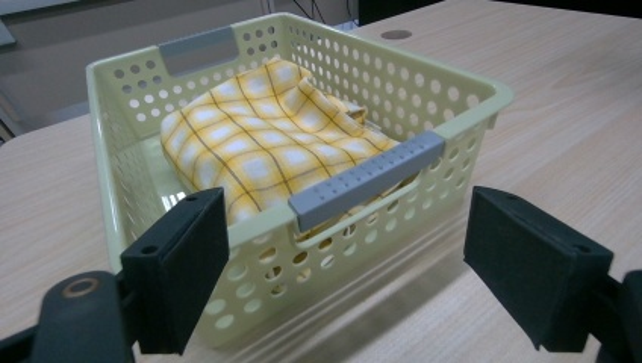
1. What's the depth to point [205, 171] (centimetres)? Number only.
21.8
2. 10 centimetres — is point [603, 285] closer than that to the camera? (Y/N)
Y.
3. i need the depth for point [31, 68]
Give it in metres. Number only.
1.237
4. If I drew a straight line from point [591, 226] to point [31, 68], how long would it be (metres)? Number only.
1.699
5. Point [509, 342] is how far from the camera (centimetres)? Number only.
15.9
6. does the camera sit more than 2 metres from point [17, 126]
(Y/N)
N.
